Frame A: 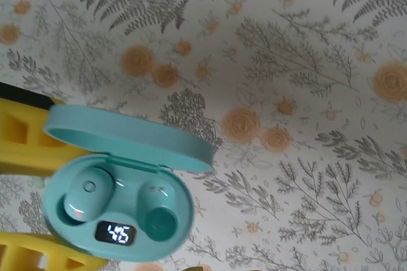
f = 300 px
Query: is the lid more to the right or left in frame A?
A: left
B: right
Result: A
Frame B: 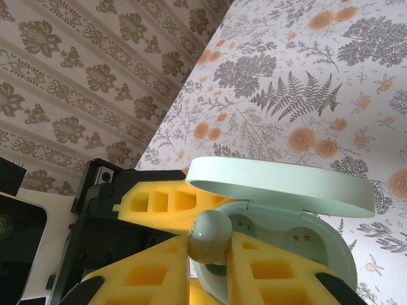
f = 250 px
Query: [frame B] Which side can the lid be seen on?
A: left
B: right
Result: B
